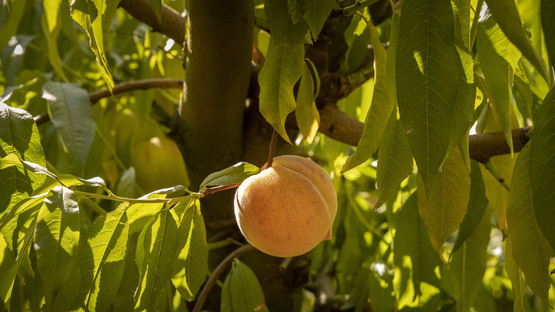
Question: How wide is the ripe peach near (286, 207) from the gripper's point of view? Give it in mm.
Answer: 68 mm.

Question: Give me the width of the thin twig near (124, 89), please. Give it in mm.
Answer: 10 mm.

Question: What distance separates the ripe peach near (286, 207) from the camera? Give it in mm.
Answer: 470 mm.

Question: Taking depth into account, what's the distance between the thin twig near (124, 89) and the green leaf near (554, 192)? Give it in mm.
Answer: 494 mm.

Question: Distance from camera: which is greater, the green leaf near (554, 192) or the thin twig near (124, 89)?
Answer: The thin twig.

